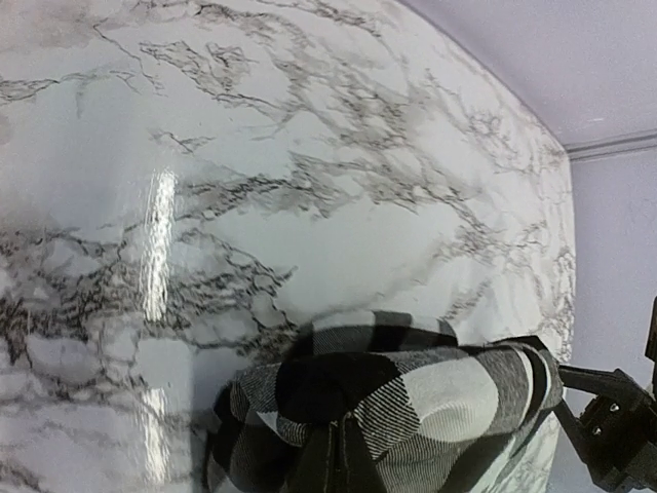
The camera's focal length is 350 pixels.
Input: From where this photo was taken, how far away is the spot at pixel (322, 479)? Report lengths in cm. Just the number.
Output: 6.2
Input: In three-dimensional space, how far apart are the spot at pixel (152, 249) and the spot at pixel (217, 290)? Report lengths in cm. Just the number.
Output: 4.1
Input: Depth reading at the spot at pixel (217, 290)? Report lengths in cm. Just the number.
Output: 17.8
